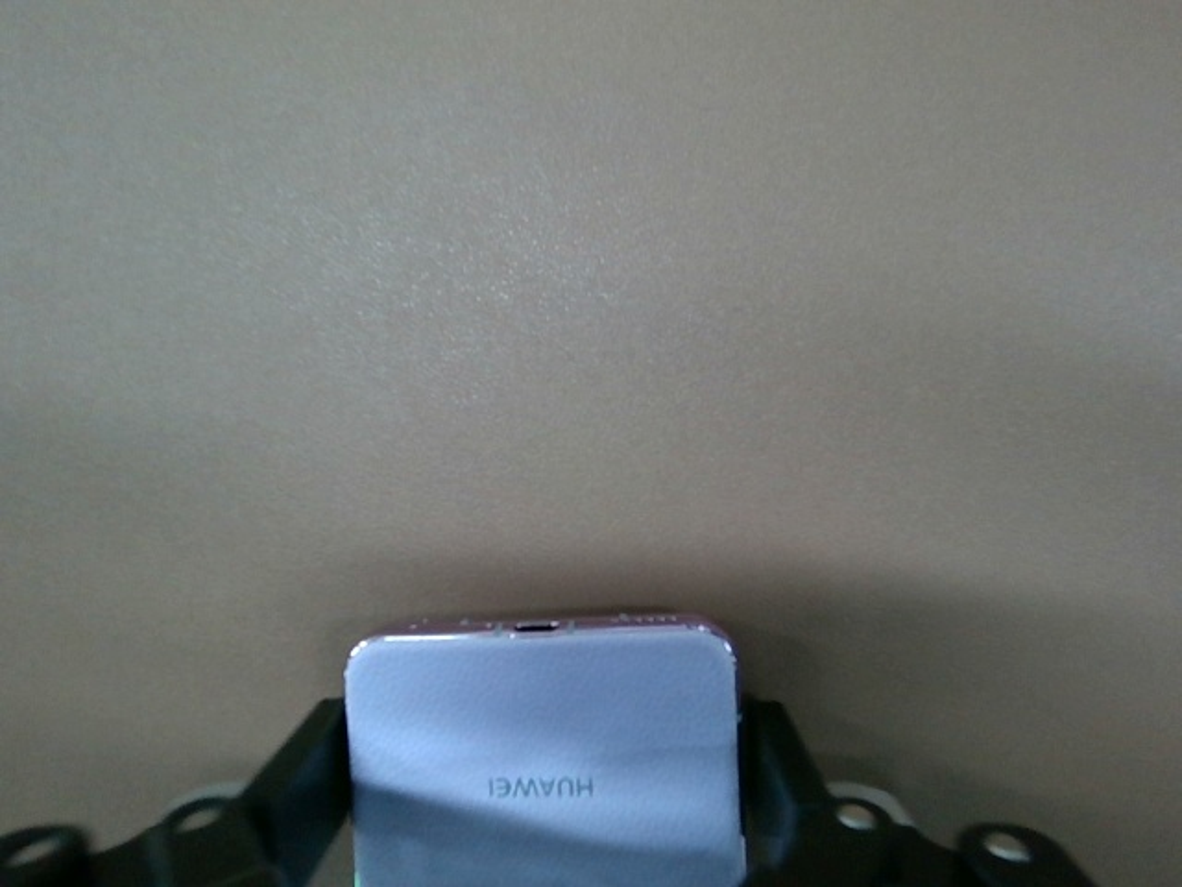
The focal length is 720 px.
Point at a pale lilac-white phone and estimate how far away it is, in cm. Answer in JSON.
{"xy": [530, 753], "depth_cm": 12.8}
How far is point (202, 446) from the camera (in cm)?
14.7
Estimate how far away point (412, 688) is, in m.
0.13
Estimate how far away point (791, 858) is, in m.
0.10
